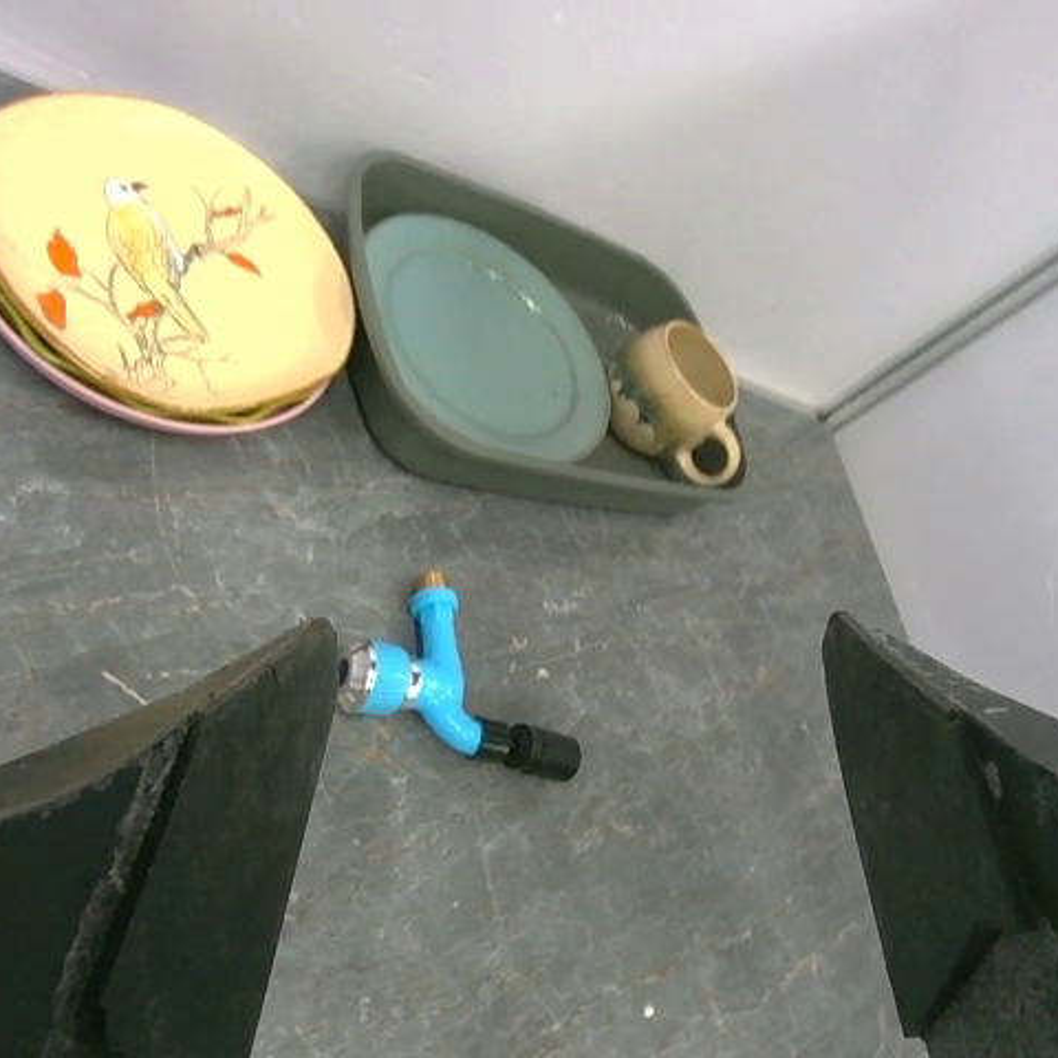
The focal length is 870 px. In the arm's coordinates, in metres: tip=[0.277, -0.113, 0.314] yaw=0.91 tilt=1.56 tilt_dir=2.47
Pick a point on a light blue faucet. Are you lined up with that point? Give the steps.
Light blue faucet: pixel (384, 682)
Going straight down, the gripper lands at: (102, 960)
Error right in the picture ≈ 0.081 m
Error up in the picture ≈ 0.135 m
Picture right, in the arm's axes = (cos(yaw), sin(yaw)) = (cos(0.91), sin(0.91)) = (0.614, 0.790)
Picture up, in the arm's axes = (-sin(yaw), cos(yaw)) = (-0.790, 0.614)
Move = error right · picture right + error up · picture up = 0.081 · (0.614, 0.790) + 0.135 · (-0.790, 0.614) = (-0.057, 0.147) m
Target = tip + move = (0.277, -0.113) + (-0.057, 0.147) = (0.220, 0.034) m
Distance to move = √((-0.057)² + 0.147²) = 0.158 m
Lined up (within 0.02 m)? 0.158 ≥ 0.02, so no
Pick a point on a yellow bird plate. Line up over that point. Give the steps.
Yellow bird plate: pixel (159, 254)
Going straight down, the gripper lands at: (102, 960)
Error right in the picture ≈ -0.095 m, after correcting for the viewing angle (in raw pixels, the point is right of the landing spot)
Error up in the picture ≈ 0.337 m
Picture right, in the arm's axes = (cos(yaw), sin(yaw)) = (cos(0.91), sin(0.91)) = (0.614, 0.790)
Picture up, in the arm's axes = (-sin(yaw), cos(yaw)) = (-0.790, 0.614)
Move = error right · picture right + error up · picture up = -0.095 · (0.614, 0.790) + 0.337 · (-0.790, 0.614) = (-0.325, 0.132) m
Target = tip + move = (0.277, -0.113) + (-0.325, 0.132) = (-0.048, 0.019) m
Distance to move = √((-0.325)² + 0.132²) = 0.351 m
Lined up already (within 0.02 m)? 0.351 ≥ 0.02, so no
